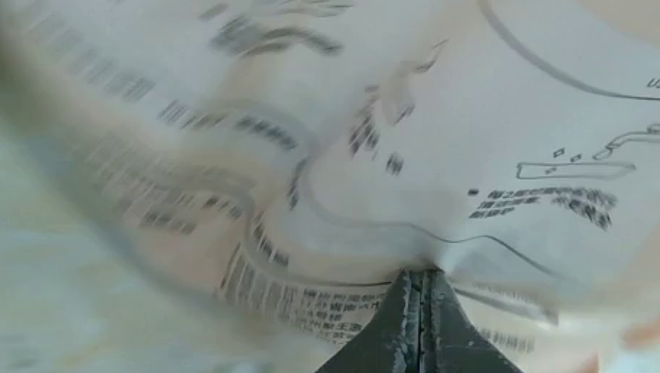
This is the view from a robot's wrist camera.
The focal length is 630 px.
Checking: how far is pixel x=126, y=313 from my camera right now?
Approx. 7in
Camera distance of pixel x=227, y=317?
Approx. 8in
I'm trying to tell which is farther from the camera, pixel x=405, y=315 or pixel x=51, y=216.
Pixel x=51, y=216
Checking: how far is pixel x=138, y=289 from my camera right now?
Approx. 8in
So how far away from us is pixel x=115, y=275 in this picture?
Approx. 8in
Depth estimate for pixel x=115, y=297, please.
Approx. 8in
